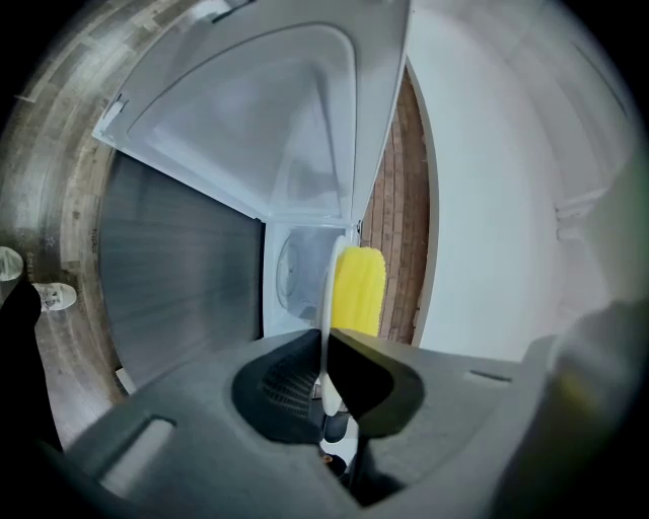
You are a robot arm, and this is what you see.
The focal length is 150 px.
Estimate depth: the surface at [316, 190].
Somewhere near 7.7 in.
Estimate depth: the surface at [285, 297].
Somewhere near 17.7 in.
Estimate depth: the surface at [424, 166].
Somewhere near 28.6 in.
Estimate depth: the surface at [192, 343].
Somewhere near 7.4 in.
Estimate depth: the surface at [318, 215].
Somewhere near 11.8 in.
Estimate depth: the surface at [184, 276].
Somewhere near 7.2 in.
